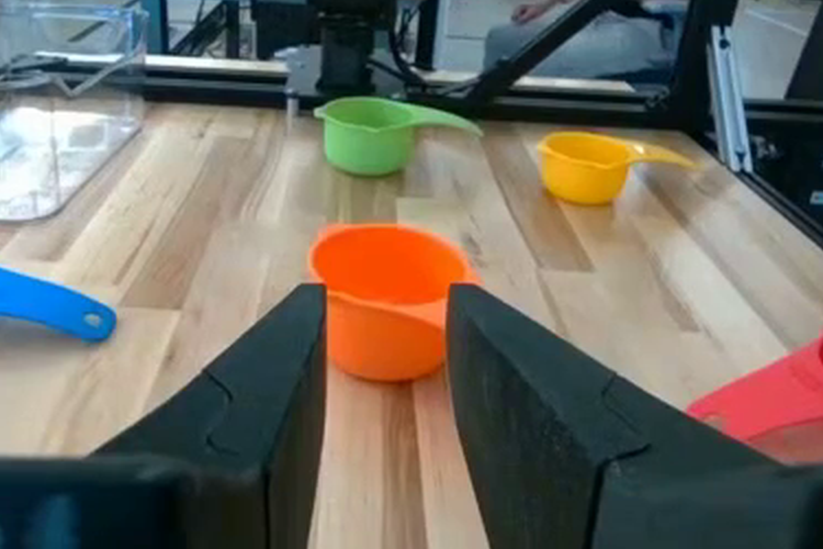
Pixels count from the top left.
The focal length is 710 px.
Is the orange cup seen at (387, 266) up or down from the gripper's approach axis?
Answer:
To aim directly at the orange cup seen at (387, 266), the end effector must shift, in its own frame, down.
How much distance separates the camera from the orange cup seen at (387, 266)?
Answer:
The camera is separated from the orange cup seen at (387, 266) by 408 millimetres.
